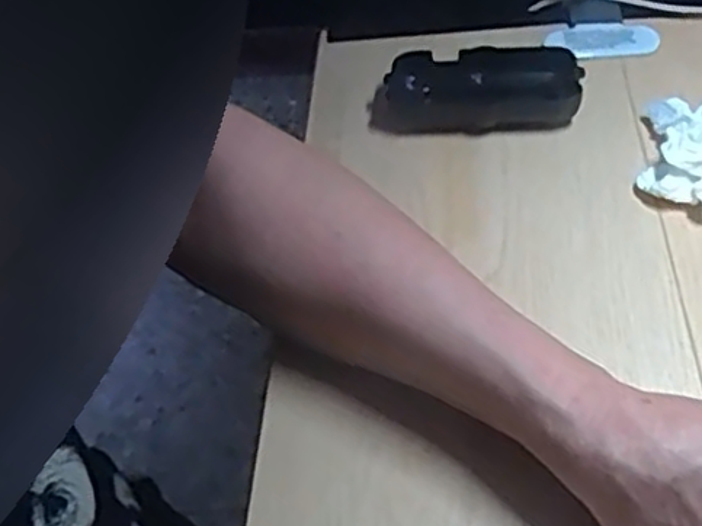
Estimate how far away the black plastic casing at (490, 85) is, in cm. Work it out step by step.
Edges: (376, 91), (582, 91)
Actual size ≈ 12.3 cm
Size in the image = 582 - 376 = 206 px
Focal length ≈ 860 px
Distance = focal length · actual size / size in the image = 860 · 12.3 / 206 = 51.3 cm
